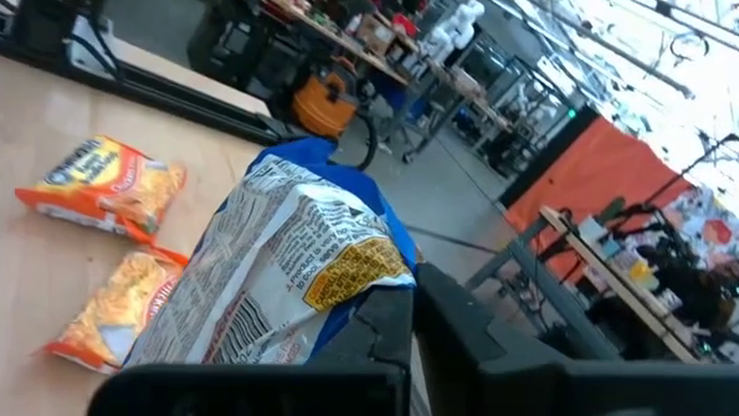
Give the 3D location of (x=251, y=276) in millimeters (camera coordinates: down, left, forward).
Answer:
(19, 32, 108)

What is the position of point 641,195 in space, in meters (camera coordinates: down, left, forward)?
(-0.114, -2.493, 3.656)

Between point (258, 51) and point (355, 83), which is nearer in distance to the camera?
point (258, 51)

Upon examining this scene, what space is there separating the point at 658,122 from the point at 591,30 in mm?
1303

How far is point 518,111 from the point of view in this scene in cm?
506.3

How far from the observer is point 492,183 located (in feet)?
16.962

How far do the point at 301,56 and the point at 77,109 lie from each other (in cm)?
259.7

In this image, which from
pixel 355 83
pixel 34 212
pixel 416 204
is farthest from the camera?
pixel 416 204

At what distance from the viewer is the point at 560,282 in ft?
9.094

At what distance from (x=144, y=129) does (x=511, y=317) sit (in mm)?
2758

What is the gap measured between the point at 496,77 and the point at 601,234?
331.3 centimetres

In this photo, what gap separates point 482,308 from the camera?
7.8 centimetres

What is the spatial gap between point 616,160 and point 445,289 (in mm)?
4543

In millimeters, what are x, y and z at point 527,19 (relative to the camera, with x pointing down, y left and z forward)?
(-2347, -1962, 4986)

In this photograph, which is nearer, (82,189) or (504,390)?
(504,390)

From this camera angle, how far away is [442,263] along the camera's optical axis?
291.6 centimetres

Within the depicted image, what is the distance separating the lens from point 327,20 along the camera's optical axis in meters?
3.108

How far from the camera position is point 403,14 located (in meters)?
4.234

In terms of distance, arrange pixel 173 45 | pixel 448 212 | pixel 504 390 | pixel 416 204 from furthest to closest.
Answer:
pixel 448 212 → pixel 416 204 → pixel 173 45 → pixel 504 390

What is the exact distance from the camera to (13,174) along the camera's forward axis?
364 mm

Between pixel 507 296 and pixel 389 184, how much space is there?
1.285 m

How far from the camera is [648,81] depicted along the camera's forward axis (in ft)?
13.899

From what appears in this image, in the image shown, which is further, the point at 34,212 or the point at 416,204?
the point at 416,204
